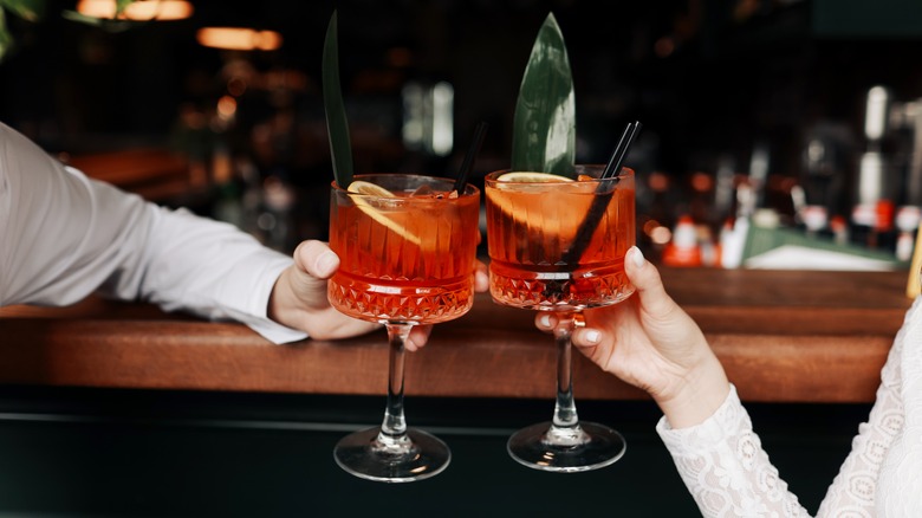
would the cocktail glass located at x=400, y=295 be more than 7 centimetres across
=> yes
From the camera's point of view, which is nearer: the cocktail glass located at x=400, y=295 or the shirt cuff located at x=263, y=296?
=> the cocktail glass
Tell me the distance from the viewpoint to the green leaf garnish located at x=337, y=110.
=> 85.9 centimetres
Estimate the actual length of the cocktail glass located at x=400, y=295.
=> 18.5 centimetres
